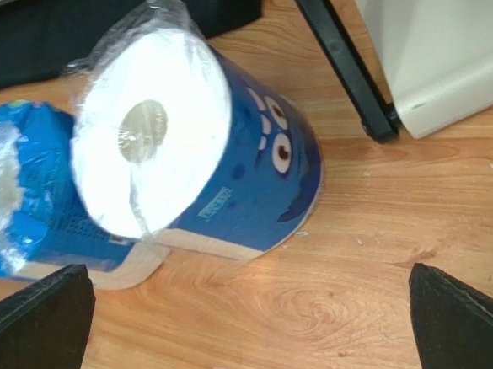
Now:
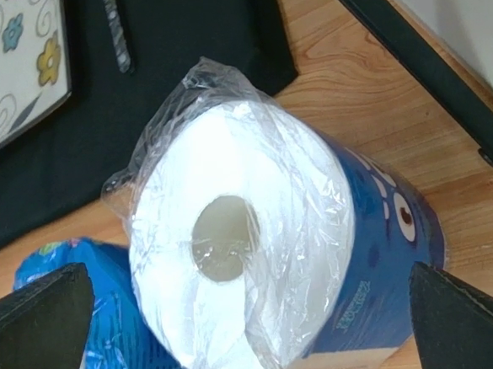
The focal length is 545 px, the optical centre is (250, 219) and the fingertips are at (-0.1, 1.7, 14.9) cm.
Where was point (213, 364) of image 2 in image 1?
[107, 218]
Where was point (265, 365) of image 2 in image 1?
[141, 227]
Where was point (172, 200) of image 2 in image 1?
[114, 93]
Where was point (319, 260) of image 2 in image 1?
[196, 164]
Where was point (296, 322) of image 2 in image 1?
[170, 203]
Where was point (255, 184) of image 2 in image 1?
[172, 97]
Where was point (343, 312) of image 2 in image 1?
[205, 205]
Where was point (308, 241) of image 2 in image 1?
[193, 148]
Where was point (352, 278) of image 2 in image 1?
[215, 182]
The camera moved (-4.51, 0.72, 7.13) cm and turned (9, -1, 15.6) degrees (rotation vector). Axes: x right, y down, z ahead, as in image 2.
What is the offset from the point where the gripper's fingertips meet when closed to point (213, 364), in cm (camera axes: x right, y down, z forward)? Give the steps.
In image 1: (107, 218)
Lens distortion: small
With the camera's turn undone = (107, 218) rotated by (-9, 1, -15.6) degrees = (131, 341)
Parallax in x = 131 − 213 = -82 px
Pixels from centre = 131 − 250 = -119 px
Depth = (focal length × move right − pixels from centre × move ahead) / parallax = (545 × (-4.51) − (-119) × 7.13) / (-82) = (-2457.95 − (-848.47)) / (-82) = -1609.48 / (-82) = 19.6 cm
Right of the camera = (x − centre x) × depth / focal length = (213 − 250) × 19.6 / 545 = -1.3 cm
Down from the camera = (y − centre y) × depth / focal length = (364 − 219) × 19.6 / 545 = 5.2 cm
Offset = (right, down, depth) − fingertips = (-1.3, 5.2, 19.6) − (-0.1, 1.7, 14.9) = (-1.2, 3.5, 4.7) cm
Would the fingertips close on that exact spot? no
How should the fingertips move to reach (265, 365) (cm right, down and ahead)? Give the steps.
In image 1: (141, 227)
Lens distortion: small
With the camera's turn undone = (141, 227) rotated by (-9, 1, -15.6) degrees = (167, 341)
Parallax in x = 167 − 265 = -98 px
Pixels from centre = 167 − 250 = -83 px
Depth = (focal length × move right − pixels from centre × move ahead) / parallax = (545 × (-4.51) − (-83) × 7.13) / (-98) = (-2457.95 − (-591.79)) / (-98) = -1866.16 / (-98) = 19.0 cm
Right of the camera = (x − centre x) × depth / focal length = (265 − 250) × 19.0 / 545 = 0.5 cm
Down from the camera = (y − centre y) × depth / focal length = (365 − 219) × 19.0 / 545 = 5.1 cm
Offset = (right, down, depth) − fingertips = (0.5, 5.1, 19.0) − (-0.1, 1.7, 14.9) = (0.6, 3.4, 4.1) cm
Would the fingertips close on that exact spot? no
